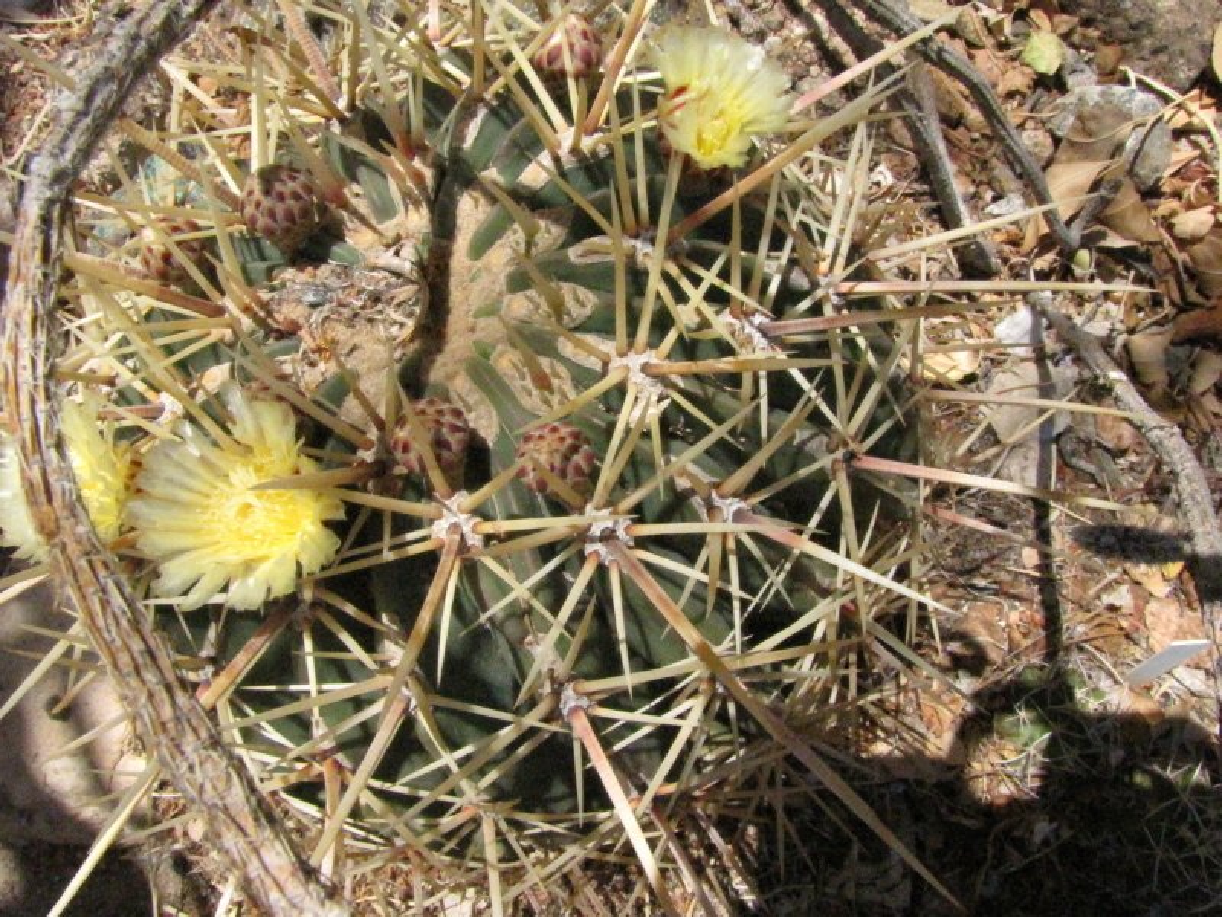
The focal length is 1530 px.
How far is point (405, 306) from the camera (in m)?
0.367
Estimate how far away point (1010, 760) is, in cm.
46.9
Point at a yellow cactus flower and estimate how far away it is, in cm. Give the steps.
Pixel: (231, 512)
Edges: (162, 595), (295, 433)
Size in pixels = √((295 - 162)² + (595 - 433)²) = 210 px
Actual size ≈ 4.4 cm
Depth = focal length · actual size / size in pixels = 1530 · 4.4 / 210 = 32.1 cm
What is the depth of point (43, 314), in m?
0.287
